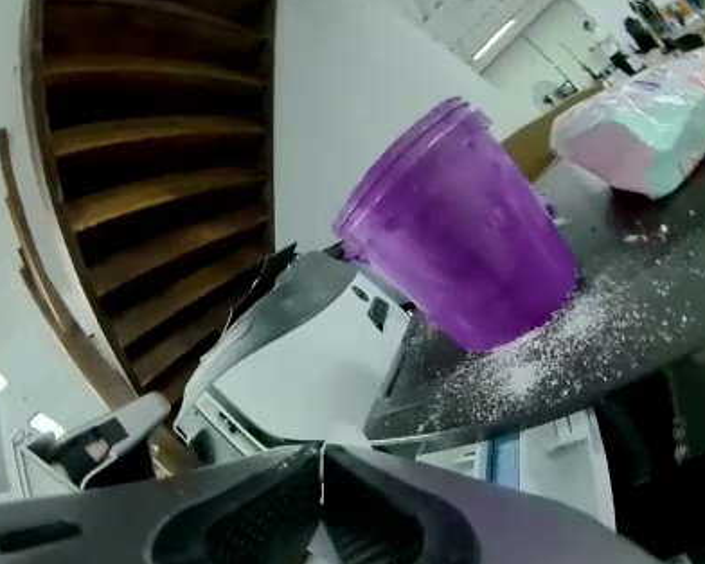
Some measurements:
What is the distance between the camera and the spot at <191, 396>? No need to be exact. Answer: It's 54 cm away.
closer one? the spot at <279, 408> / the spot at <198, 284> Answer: Looks like the spot at <279, 408>.
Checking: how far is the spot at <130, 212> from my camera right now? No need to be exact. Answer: I'd estimate 88 cm.
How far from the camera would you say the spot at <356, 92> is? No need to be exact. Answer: The camera is 137 cm from the spot at <356, 92>.
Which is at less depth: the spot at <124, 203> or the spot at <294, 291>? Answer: It looks like the spot at <294, 291> is nearer.
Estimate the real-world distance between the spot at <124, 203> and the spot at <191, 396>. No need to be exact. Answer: Around 85 cm.
